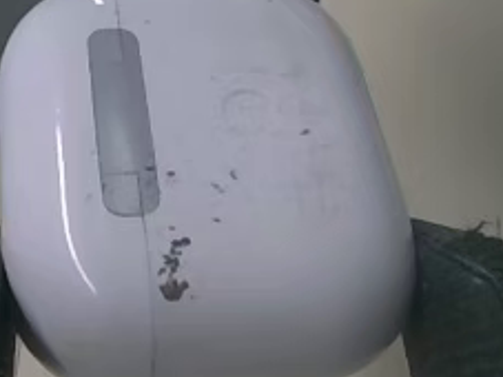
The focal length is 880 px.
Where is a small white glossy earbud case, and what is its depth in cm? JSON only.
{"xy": [207, 225], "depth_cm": 8.5}
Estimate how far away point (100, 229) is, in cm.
8.4
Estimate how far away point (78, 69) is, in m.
0.10
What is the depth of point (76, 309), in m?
0.08
